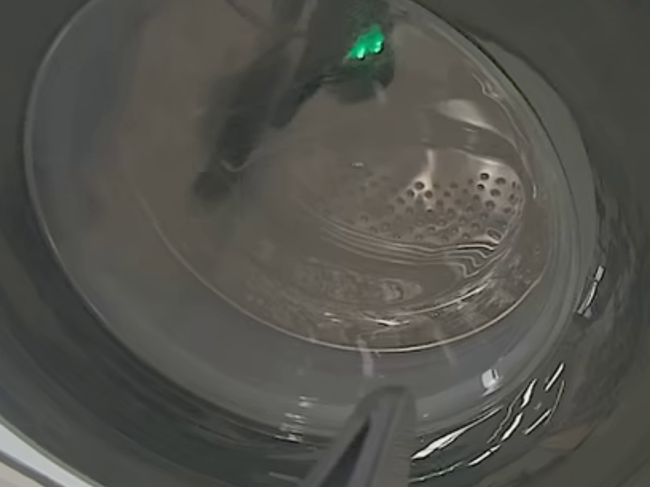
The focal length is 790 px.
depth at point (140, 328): 54.7 centimeters
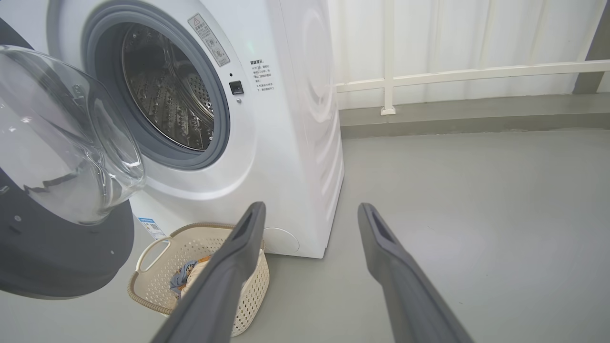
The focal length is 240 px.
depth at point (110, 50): 48.7 centimeters
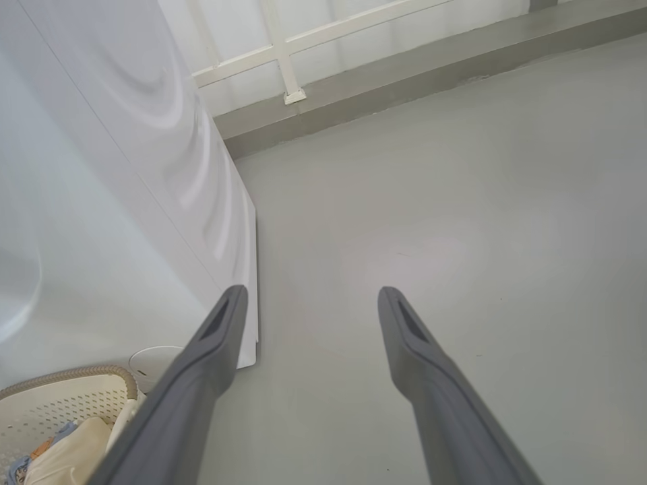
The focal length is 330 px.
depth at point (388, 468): 38.4 centimeters
